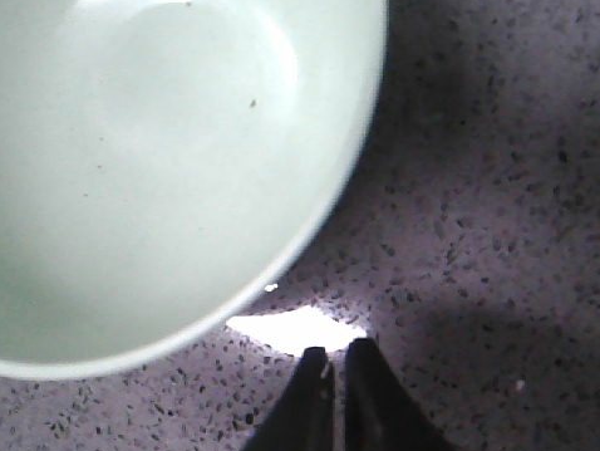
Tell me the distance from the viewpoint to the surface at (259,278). It's roughly 112 millimetres from the lens.
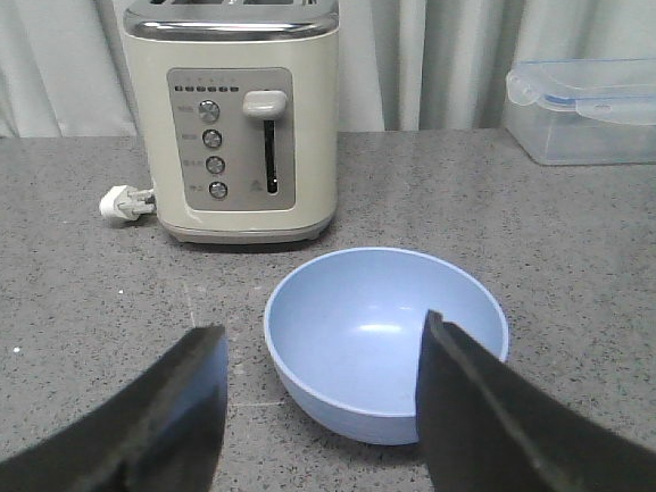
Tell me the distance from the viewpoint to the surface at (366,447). It's roughly 308 millimetres from the lens.
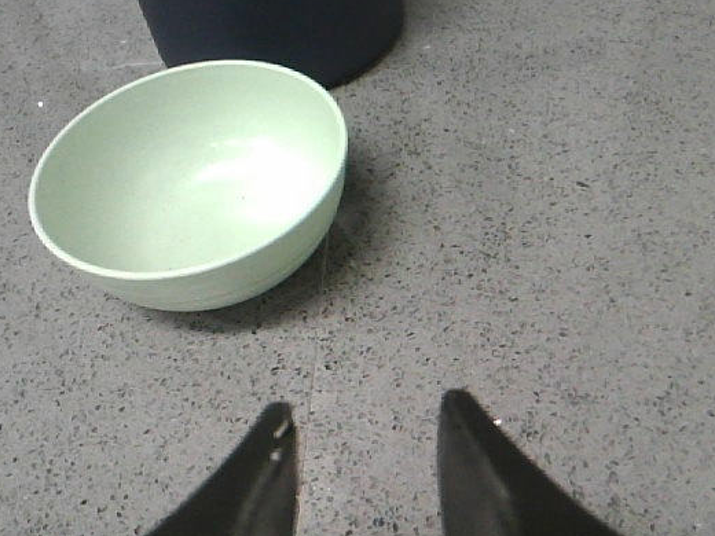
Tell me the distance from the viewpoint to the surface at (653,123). It's roughly 349 millimetres from the lens.
